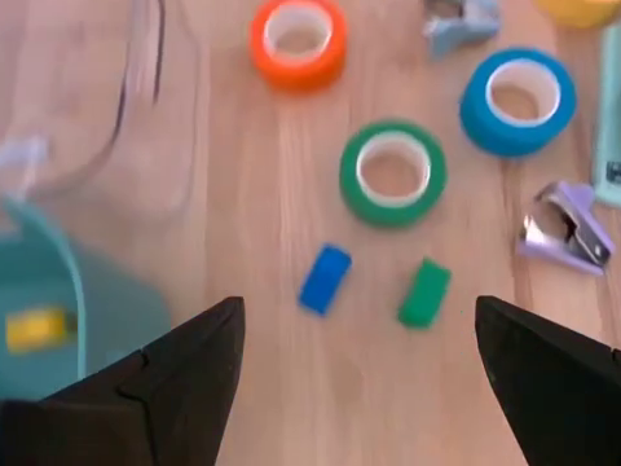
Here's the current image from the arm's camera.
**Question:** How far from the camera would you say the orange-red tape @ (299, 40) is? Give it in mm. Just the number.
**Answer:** 266

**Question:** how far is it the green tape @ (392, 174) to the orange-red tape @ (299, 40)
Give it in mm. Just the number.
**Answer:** 103

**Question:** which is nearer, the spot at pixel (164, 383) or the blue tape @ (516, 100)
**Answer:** spot at pixel (164, 383)

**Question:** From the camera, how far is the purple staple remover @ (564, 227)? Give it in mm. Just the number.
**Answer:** 236

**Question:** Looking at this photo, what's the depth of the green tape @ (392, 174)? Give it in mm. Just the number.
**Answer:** 261

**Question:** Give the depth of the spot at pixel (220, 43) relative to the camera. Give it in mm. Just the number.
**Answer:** 292

